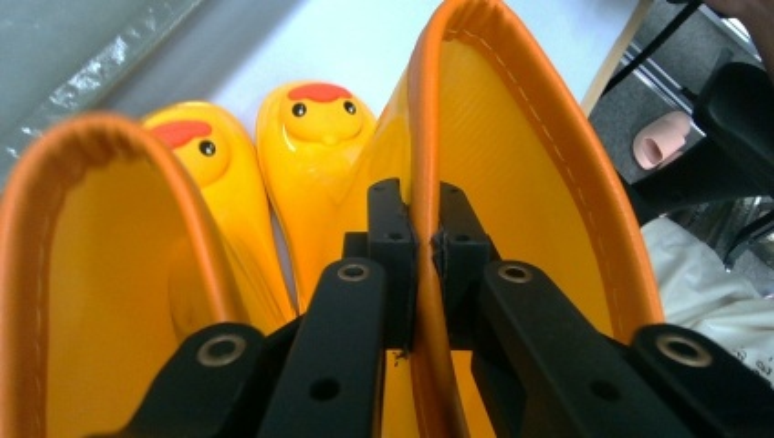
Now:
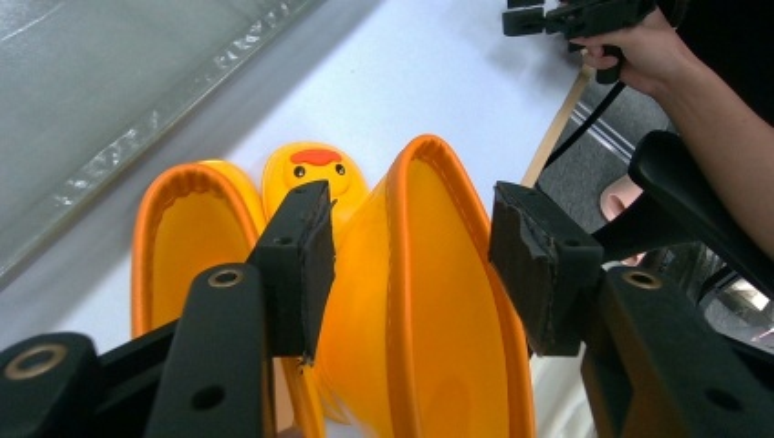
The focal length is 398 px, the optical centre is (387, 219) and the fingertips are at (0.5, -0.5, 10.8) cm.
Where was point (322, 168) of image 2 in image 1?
[327, 105]
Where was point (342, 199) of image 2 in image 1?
[354, 144]
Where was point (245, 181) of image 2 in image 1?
[234, 127]
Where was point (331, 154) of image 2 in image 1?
[338, 90]
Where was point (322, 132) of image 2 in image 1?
[326, 65]
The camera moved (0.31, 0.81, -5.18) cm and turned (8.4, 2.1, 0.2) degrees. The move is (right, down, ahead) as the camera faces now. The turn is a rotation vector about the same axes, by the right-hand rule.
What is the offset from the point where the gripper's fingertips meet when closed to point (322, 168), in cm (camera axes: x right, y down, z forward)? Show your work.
In image 1: (327, 105)
Lens distortion: small
Without the rotation = (327, 105) rotated by (-8.4, -2.1, -0.2) degrees = (314, 166)
Disparity in x = 314 - 322 = -8 px, too small to triangulate
Depth by eye ≈ 31.3 cm
Right of the camera = (x - centre x) · depth / focal length = (322 - 387) · 31.3 / 398 = -5.1 cm
Down from the camera = (y - centre y) · depth / focal length = (168 - 219) · 31.3 / 398 = -4.0 cm
From the fingertips = (right, down, depth) - fingertips = (-5.1, -4.0, 31.3) - (0.5, -0.5, 10.8) = (-5.6, -3.5, 20.5) cm
If I closed now, would that point be between the fingertips? no
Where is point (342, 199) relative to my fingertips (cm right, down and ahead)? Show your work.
In image 1: (354, 144)
Lens distortion: small
Without the rotation = (354, 144) rotated by (-8.4, -2.1, -0.2) degrees = (340, 203)
Disparity in y = 203 - 199 = 4 px, too small to triangulate
Depth by eye ≈ 31.0 cm
Right of the camera = (x - centre x) · depth / focal length = (342 - 387) · 31.0 / 398 = -3.5 cm
Down from the camera = (y - centre y) · depth / focal length = (199 - 219) · 31.0 / 398 = -1.6 cm
From the fingertips = (right, down, depth) - fingertips = (-3.5, -1.6, 31.0) - (0.5, -0.5, 10.8) = (-4.0, -1.1, 20.2) cm
If I closed now, would that point be between the fingertips? no
